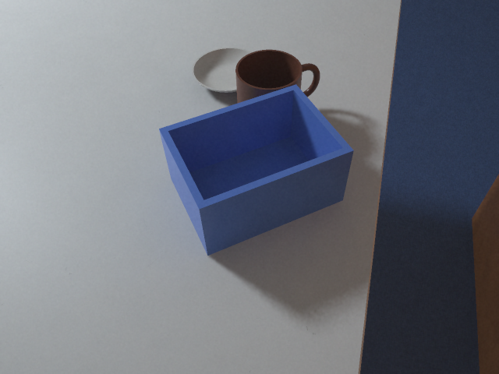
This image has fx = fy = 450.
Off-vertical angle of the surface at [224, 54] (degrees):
46°
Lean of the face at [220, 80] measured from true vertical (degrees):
90°
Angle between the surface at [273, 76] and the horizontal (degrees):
90°
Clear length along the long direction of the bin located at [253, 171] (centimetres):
16.8 centimetres
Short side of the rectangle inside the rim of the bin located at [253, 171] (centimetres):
11.5 centimetres
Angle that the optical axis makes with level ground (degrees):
50°
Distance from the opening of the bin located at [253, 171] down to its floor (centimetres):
8.2 centimetres
